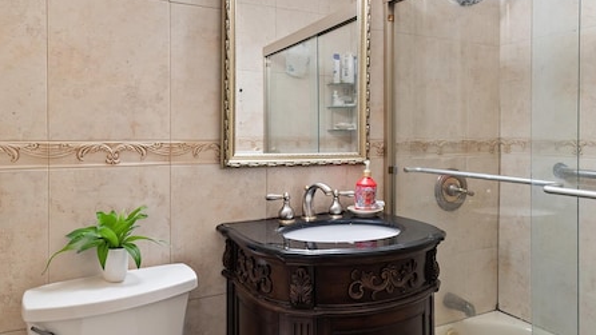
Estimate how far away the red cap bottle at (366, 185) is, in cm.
179.1
